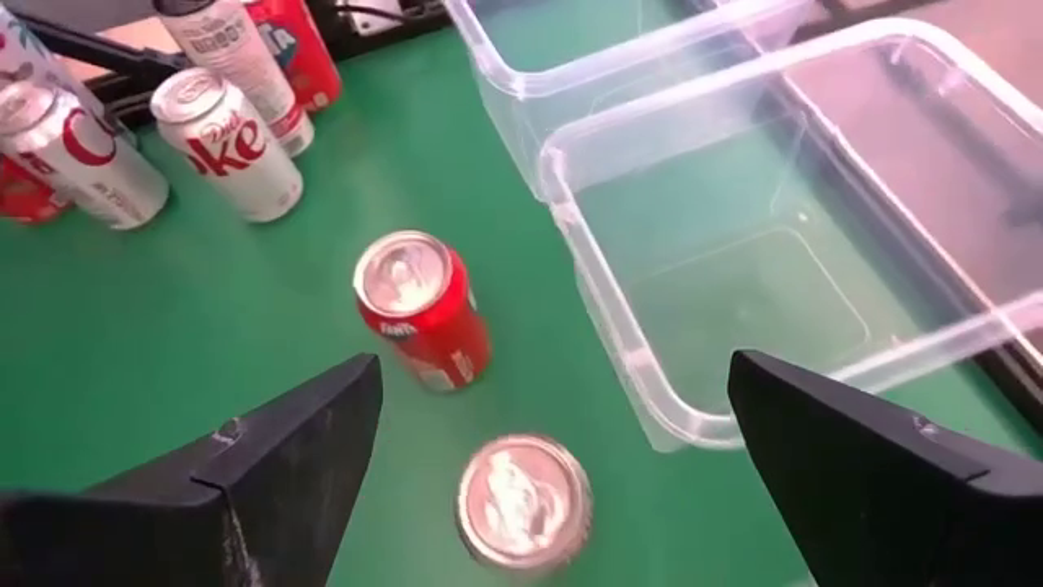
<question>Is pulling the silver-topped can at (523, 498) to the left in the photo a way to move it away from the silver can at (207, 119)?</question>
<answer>No.</answer>
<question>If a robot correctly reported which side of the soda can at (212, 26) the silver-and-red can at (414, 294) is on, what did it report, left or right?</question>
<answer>Right.</answer>
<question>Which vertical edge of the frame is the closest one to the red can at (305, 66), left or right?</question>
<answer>Left.</answer>
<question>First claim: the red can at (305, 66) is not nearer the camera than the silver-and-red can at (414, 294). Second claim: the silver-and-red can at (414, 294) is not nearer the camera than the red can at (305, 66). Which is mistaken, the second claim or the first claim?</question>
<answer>The second claim.</answer>
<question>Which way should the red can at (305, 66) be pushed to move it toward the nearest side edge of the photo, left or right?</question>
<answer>Left.</answer>
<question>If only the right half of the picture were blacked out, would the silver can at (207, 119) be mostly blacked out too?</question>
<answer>No.</answer>
